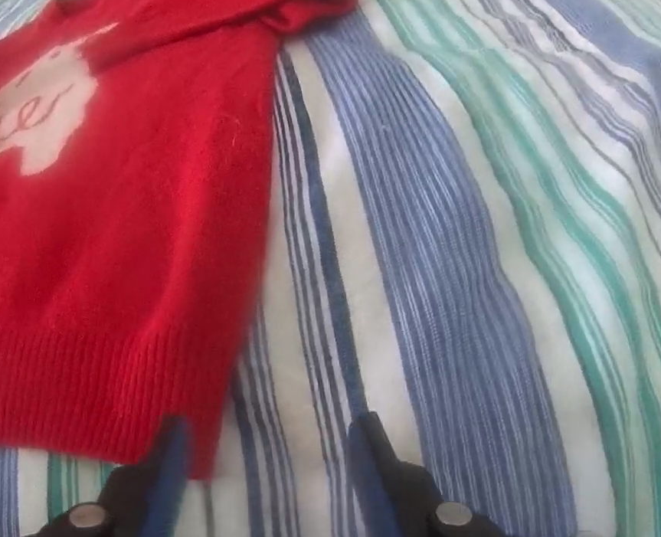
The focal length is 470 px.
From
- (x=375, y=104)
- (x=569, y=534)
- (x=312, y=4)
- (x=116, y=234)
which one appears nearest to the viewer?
(x=569, y=534)

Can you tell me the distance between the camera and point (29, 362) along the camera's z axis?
0.512 ft

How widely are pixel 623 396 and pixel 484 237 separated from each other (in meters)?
0.08

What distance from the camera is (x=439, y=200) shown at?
0.629 feet

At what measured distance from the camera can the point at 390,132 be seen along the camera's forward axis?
22.0 centimetres

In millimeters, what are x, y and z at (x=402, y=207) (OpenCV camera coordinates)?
(30, -25, 190)

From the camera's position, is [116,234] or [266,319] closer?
[266,319]

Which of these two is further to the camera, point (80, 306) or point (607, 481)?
point (80, 306)

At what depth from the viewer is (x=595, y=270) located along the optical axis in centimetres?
16.8

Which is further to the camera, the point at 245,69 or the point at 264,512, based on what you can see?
the point at 245,69

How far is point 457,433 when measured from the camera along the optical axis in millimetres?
141

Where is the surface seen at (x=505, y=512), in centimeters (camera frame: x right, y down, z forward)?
(5.6, 7.3, 12.4)

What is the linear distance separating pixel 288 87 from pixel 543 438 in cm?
21.9

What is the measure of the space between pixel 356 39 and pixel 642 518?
0.30m

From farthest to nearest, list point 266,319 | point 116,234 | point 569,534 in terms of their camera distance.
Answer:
point 116,234, point 266,319, point 569,534

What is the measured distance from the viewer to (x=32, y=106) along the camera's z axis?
288mm

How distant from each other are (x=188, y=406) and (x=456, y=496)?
91mm

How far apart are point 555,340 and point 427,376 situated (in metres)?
0.05

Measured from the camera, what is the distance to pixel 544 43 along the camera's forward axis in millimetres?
269

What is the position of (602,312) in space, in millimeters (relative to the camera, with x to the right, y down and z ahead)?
(103, 14, 156)

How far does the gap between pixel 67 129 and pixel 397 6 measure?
0.25m

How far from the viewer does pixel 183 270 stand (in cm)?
17.2

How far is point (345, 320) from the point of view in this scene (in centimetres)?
16.3
